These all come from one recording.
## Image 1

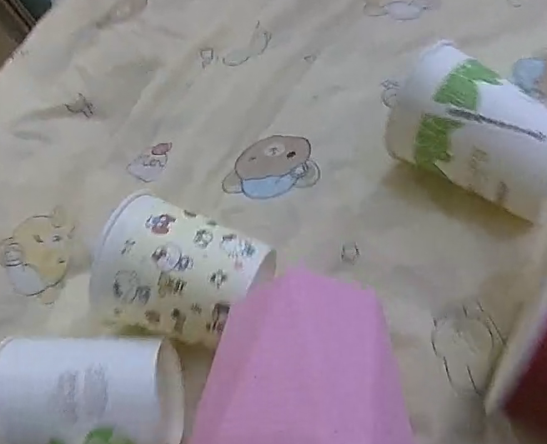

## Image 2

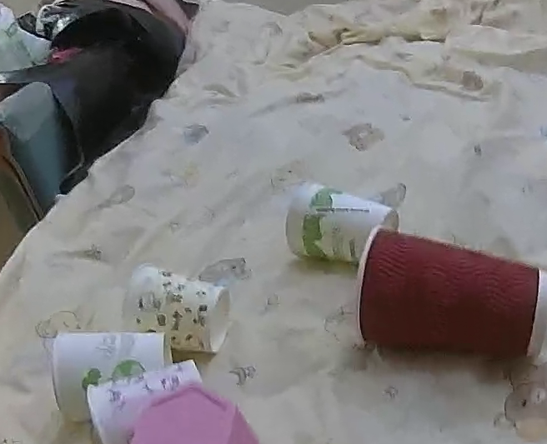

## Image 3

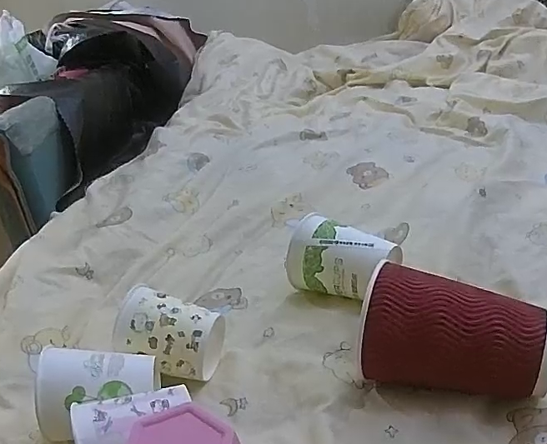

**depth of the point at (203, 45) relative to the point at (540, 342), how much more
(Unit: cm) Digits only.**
118.2

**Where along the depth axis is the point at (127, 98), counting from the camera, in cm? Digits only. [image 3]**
117.6

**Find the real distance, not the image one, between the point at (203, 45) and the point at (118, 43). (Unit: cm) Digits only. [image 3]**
26.5

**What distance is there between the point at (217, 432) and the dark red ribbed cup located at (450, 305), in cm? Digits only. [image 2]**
18.2

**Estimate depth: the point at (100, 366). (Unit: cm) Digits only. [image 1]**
20.8

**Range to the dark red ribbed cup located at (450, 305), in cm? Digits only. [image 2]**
31.8

